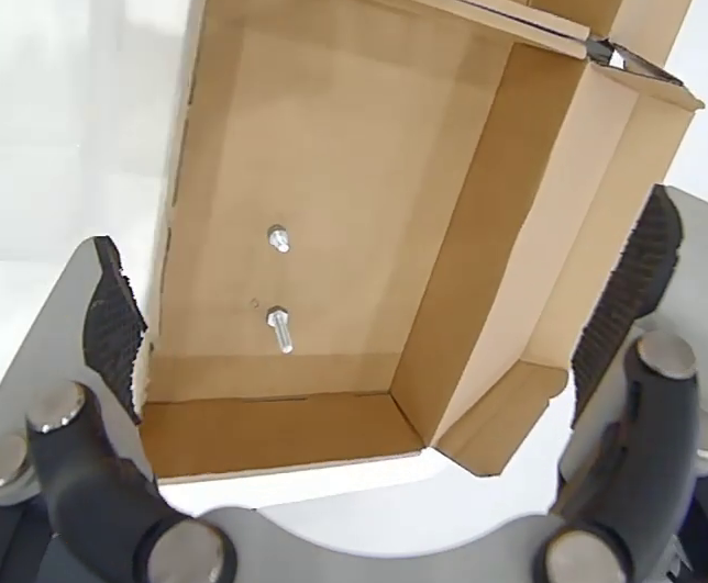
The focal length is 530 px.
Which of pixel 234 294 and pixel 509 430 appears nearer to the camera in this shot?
pixel 234 294

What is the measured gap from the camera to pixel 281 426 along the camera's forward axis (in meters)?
0.42

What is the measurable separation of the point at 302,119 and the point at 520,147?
0.14 m

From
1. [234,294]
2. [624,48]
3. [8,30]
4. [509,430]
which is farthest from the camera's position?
[509,430]

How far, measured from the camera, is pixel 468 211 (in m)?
0.38

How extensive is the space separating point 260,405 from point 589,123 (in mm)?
321

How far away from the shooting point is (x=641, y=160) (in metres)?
0.48

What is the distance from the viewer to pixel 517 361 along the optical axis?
58.7 cm

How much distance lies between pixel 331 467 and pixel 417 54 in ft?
0.98

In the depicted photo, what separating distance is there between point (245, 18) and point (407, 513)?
1.91 metres

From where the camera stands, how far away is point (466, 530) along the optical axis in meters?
2.12

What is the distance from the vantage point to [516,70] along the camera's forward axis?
1.100ft

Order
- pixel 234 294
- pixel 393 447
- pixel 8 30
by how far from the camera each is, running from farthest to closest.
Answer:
pixel 393 447
pixel 234 294
pixel 8 30

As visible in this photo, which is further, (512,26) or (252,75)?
(252,75)

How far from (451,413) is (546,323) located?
0.20 metres

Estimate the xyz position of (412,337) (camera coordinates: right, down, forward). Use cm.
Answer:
(4.5, 3.8, 45.0)

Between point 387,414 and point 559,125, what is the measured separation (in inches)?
10.73

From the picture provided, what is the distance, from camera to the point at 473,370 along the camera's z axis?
1.378 feet

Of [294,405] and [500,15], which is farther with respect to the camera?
[294,405]

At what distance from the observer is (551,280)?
0.52m

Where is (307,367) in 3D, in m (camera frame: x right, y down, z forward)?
(-0.040, 0.059, 0.436)

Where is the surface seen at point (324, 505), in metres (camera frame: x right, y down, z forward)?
(-0.100, 0.666, 1.790)

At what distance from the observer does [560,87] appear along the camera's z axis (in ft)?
1.01
